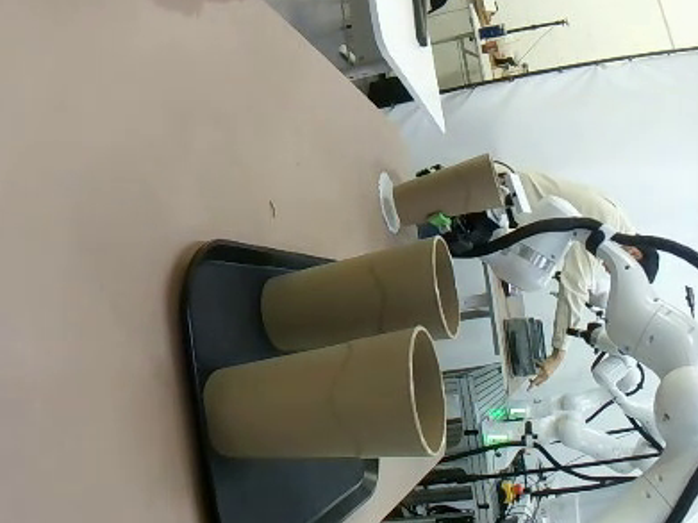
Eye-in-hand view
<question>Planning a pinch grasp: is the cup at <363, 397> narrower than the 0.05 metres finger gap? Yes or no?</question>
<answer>No.</answer>
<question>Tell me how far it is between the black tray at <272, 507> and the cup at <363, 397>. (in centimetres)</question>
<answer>18 centimetres.</answer>
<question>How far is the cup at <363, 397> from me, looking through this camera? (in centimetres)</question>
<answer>38 centimetres.</answer>
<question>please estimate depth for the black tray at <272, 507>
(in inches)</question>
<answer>20 inches.</answer>
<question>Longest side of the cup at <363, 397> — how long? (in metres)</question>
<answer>0.17 metres.</answer>
